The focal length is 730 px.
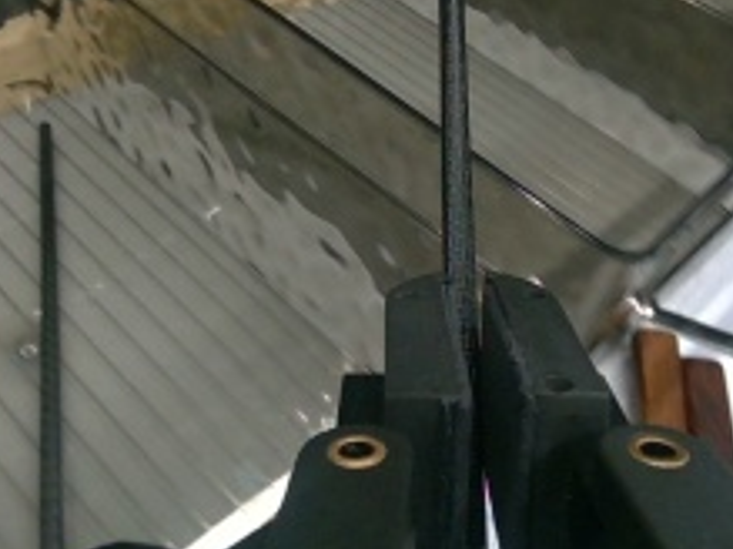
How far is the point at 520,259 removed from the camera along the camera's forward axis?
0.668 ft

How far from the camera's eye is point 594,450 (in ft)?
0.24

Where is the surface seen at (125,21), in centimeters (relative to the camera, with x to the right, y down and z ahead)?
(-7.8, -8.2, 24.2)

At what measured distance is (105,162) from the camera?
11.40 inches

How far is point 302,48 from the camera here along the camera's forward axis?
0.23m

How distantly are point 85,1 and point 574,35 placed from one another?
0.23m

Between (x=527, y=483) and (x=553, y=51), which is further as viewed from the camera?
(x=553, y=51)

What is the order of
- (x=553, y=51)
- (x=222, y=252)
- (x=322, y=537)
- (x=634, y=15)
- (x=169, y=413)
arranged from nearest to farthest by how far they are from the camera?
(x=322, y=537)
(x=169, y=413)
(x=222, y=252)
(x=634, y=15)
(x=553, y=51)

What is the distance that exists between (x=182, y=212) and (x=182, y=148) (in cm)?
2.8

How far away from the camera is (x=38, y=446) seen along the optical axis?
8.32 inches

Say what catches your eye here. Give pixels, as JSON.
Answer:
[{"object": "black chopstick", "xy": [456, 138]}]

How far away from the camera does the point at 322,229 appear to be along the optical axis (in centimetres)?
21.5

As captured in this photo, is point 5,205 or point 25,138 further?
point 25,138

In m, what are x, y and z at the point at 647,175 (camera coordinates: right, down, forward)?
(0.129, -0.045, 0.328)

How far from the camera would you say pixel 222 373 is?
0.767ft

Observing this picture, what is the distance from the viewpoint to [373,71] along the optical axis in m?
0.36

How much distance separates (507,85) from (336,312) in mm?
184

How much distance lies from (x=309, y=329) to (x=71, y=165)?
119 mm
